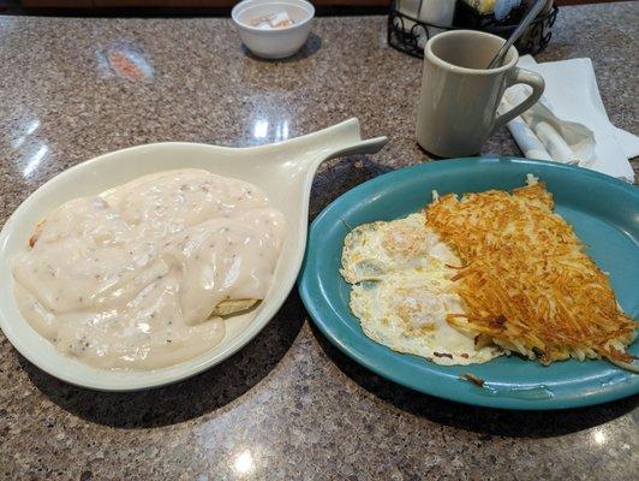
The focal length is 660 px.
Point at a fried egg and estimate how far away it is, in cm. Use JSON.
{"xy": [408, 291], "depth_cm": 43.6}
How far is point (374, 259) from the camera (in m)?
0.46
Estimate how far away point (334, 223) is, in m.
0.47
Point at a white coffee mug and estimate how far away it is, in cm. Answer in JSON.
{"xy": [466, 91], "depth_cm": 49.9}
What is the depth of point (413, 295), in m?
0.43
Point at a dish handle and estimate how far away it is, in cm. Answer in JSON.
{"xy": [335, 143], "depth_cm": 51.3}
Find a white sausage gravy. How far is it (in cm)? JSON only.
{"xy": [149, 268], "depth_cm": 42.4}
